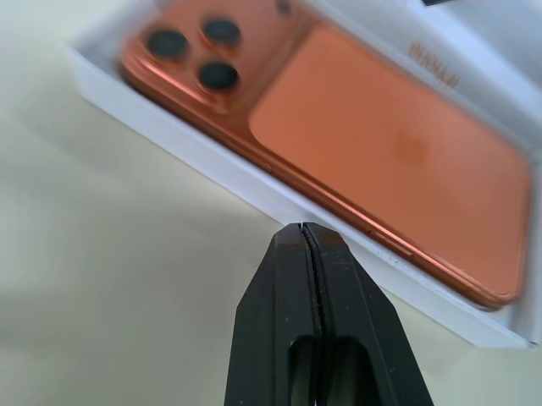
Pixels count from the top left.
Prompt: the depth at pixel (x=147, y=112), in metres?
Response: 0.099

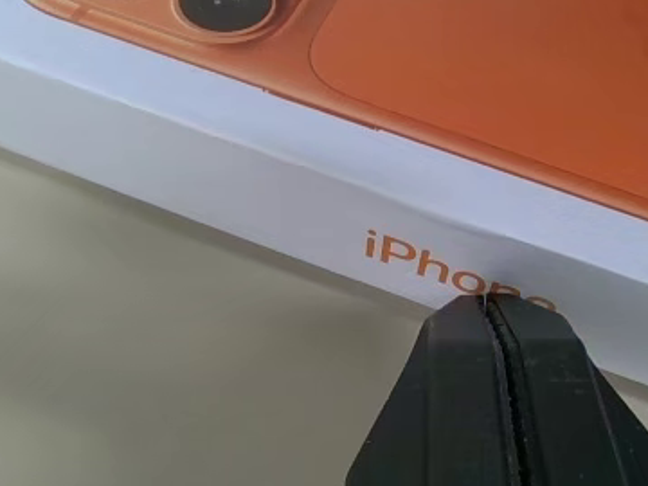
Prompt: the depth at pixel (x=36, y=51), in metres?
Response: 0.102

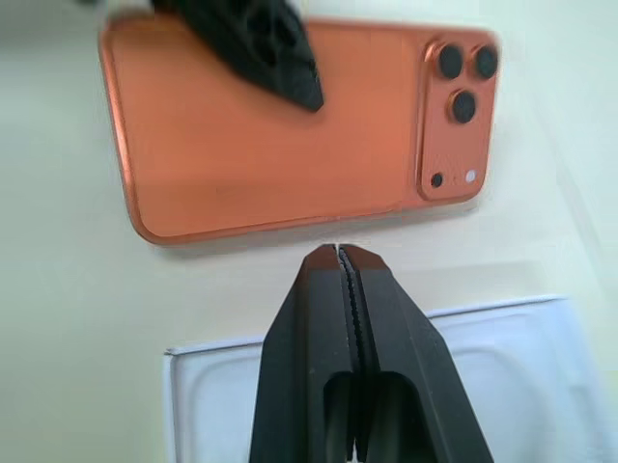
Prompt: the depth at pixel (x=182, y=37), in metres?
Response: 0.123

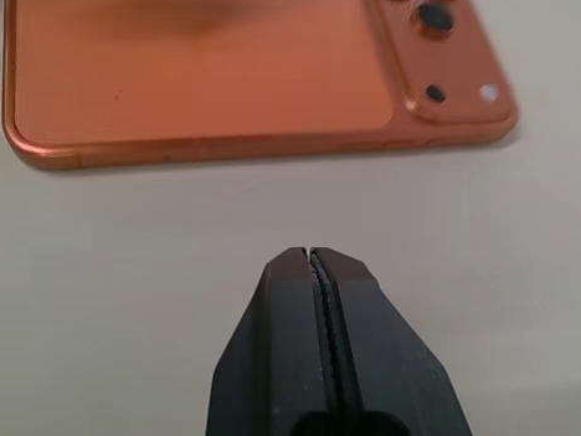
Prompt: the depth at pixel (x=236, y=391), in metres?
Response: 0.062

